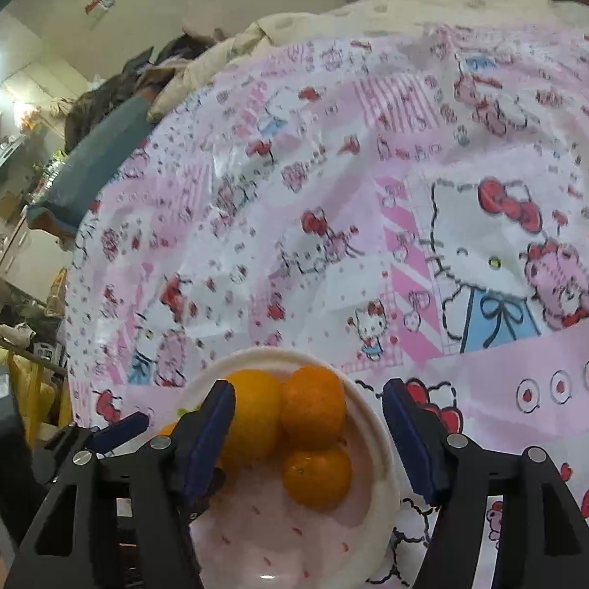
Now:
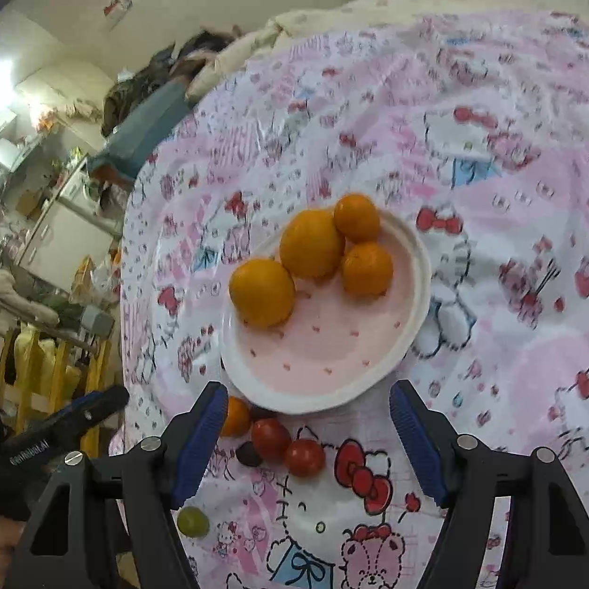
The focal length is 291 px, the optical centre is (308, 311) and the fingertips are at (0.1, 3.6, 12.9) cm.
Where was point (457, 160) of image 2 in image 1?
[477, 292]
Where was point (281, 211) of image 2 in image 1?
[218, 332]
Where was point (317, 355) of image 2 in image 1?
[255, 539]
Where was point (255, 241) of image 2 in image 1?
[189, 368]
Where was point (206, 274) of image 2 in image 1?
[140, 392]
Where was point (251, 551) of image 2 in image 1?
out of view
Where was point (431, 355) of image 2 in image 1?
[379, 581]
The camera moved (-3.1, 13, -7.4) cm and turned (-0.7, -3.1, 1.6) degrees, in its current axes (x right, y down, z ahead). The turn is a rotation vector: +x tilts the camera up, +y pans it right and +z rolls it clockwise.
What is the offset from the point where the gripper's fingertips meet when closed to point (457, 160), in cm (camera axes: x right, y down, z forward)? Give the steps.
In image 1: (477, 292)
Lens distortion: too large to triangulate
Depth: about 22.8 cm
Right of the camera: about 14.5 cm
Down from the camera: about -14.7 cm
Offset = (right, down, depth) - fingertips = (14.5, -14.7, 22.8) - (0.1, 3.6, 12.9) = (14.4, -18.3, 9.9) cm
Would the fingertips close on that exact spot? no
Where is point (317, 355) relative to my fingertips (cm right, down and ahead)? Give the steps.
In image 1: (255, 539)
Lens distortion: too large to triangulate
Depth: about 24.0 cm
Right of the camera = (x - centre x) * depth / focal length = (317 - 308) * 24.0 / 291 = 0.7 cm
Down from the camera = (y - centre y) * depth / focal length = (355 - 311) * 24.0 / 291 = 3.6 cm
Offset = (right, down, depth) - fingertips = (0.7, 3.6, 24.0) - (0.1, 3.6, 12.9) = (0.6, 0.0, 11.1) cm
Would the fingertips close on that exact spot? no
